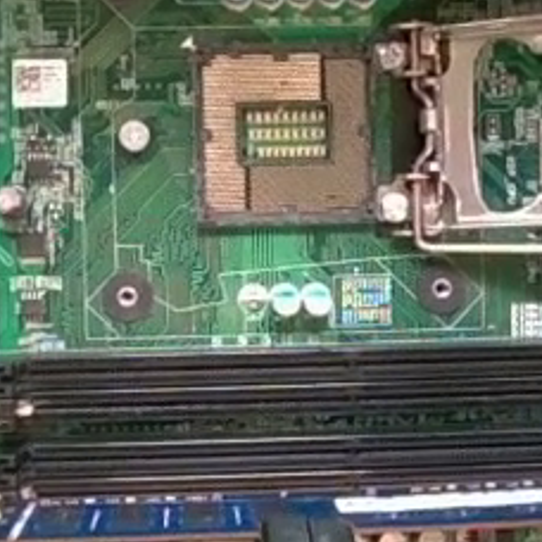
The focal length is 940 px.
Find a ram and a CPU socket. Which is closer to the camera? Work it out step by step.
Ram: at (148, 519), depth ≈ 20.2 cm
CPU socket: at (284, 136), depth ≈ 22.2 cm
Compare the depths: 20.2 < 22.2
Answer: ram
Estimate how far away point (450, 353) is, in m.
0.22
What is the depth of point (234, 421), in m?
0.22
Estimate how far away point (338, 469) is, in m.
0.22
